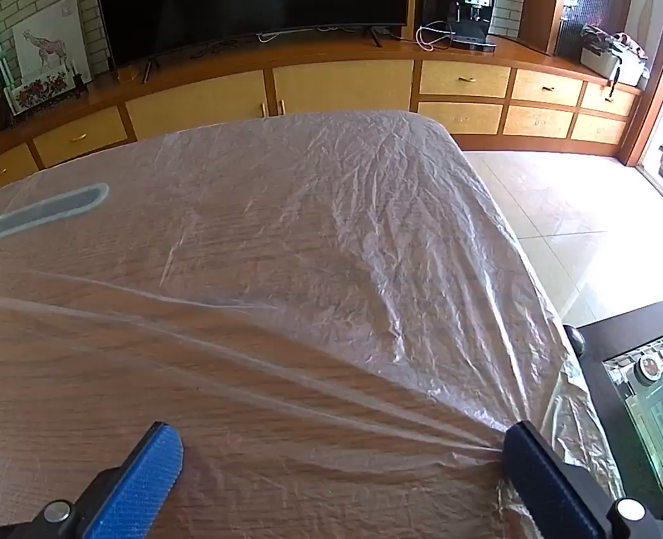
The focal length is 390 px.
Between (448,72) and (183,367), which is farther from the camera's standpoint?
(448,72)

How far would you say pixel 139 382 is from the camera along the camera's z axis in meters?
0.123

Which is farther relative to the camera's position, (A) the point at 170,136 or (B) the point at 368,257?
(A) the point at 170,136

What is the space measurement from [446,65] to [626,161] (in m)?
1.331

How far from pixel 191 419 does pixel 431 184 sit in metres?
0.159

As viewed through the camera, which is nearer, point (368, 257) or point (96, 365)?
point (96, 365)

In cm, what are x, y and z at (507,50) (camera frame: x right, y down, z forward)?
(82.1, -109.5, 153.0)

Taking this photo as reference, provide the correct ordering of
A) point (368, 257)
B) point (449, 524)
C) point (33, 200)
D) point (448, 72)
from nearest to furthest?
point (449, 524) < point (368, 257) < point (33, 200) < point (448, 72)

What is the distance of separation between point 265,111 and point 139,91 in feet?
1.699

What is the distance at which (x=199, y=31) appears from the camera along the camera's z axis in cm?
133.1

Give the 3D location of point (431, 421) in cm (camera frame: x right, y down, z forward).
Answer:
(3.1, 4.7, 11.1)

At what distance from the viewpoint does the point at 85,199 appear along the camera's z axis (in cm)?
20.6

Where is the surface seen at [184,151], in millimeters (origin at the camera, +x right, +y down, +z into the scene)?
(-94, -78, 232)

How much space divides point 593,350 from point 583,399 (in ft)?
1.238

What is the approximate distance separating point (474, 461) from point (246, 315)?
0.094 meters

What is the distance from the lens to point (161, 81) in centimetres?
127.1

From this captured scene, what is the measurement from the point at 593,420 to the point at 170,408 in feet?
0.502

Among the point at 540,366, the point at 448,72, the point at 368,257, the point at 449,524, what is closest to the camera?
the point at 449,524

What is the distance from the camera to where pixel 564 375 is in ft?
0.410

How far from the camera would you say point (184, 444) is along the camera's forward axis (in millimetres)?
108

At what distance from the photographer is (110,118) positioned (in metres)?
1.300

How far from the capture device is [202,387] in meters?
0.122

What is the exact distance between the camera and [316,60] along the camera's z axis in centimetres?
133.9
